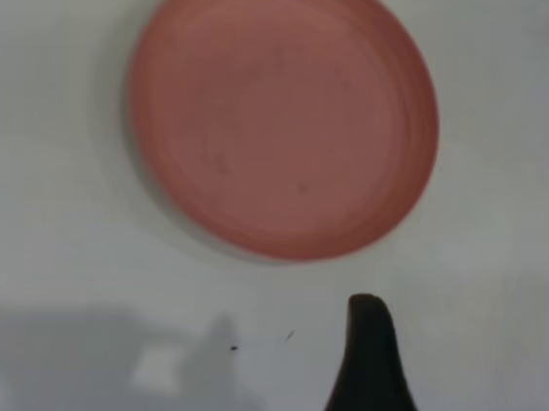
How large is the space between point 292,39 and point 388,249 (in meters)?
0.141

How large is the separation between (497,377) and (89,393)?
232mm

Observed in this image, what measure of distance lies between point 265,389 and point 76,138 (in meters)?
0.167

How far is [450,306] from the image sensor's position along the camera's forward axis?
361 millimetres

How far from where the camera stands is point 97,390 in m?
0.294

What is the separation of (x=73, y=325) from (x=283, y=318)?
110 mm

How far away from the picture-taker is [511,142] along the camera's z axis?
405 mm

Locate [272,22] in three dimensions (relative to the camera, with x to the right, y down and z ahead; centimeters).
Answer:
(-0.1, -11.1, 36.0)

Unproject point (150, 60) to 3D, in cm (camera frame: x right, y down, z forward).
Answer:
(-6.8, -8.0, 33.1)

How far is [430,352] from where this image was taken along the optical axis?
1.146ft

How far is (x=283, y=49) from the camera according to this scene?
0.359m

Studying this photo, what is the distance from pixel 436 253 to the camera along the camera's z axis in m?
0.368

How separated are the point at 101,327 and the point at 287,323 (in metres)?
0.098

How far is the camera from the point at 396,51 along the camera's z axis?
0.376 meters

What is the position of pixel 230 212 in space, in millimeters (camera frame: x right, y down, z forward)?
(-24, 4, 325)

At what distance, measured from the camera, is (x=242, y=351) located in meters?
0.318

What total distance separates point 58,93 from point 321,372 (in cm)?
20.8

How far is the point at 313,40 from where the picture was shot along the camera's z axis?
1.201 ft
